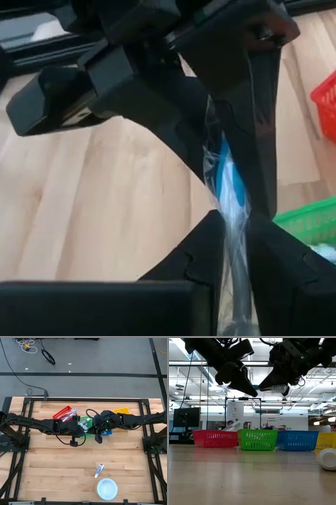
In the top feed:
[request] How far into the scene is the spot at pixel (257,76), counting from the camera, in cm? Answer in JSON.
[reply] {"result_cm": 12.2}
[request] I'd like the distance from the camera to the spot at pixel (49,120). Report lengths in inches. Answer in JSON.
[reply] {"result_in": 5.9}
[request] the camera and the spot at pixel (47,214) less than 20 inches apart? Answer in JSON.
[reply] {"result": true}
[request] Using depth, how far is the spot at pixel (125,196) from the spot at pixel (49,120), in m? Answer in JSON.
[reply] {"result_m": 0.207}
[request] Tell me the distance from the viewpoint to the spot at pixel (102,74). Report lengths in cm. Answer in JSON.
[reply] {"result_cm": 12.0}
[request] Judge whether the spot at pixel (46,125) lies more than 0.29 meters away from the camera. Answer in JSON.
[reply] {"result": false}
